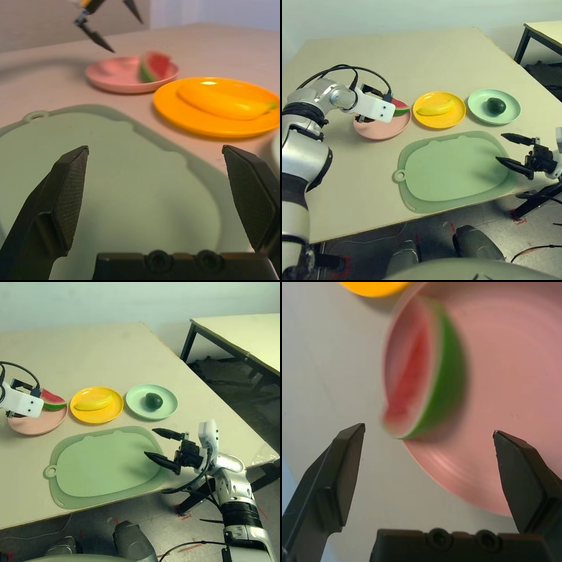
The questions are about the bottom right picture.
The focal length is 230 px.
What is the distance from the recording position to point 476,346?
0.570 ft

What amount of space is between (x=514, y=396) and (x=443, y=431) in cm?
8.1

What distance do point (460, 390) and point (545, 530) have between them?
0.133 m

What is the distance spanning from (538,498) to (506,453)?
3.2cm

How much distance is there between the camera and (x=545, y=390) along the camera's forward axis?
157mm

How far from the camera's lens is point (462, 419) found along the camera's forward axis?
0.694 ft

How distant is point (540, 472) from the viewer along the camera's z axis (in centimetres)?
8.8

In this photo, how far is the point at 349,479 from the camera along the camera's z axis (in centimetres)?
9.9

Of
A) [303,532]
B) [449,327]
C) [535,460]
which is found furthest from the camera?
[449,327]

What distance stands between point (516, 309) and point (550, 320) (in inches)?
0.83

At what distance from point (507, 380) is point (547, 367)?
1.08 inches

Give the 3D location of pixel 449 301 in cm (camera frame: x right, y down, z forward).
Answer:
(2.0, -8.9, 17.0)

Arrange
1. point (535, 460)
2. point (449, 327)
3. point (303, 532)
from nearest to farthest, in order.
1. point (303, 532)
2. point (535, 460)
3. point (449, 327)

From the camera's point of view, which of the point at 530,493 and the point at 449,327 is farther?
the point at 449,327

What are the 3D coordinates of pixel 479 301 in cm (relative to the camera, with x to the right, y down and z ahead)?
(3.9, -8.1, 15.7)

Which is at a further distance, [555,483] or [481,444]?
[481,444]

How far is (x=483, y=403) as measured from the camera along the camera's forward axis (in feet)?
0.628

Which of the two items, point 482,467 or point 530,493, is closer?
point 530,493

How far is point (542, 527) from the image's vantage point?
0.086 m

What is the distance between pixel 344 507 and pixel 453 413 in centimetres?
14.4

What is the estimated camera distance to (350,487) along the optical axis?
0.327ft

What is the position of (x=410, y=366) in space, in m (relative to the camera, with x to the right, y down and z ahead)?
(-0.011, -0.052, 0.216)

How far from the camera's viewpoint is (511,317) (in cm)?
15.1
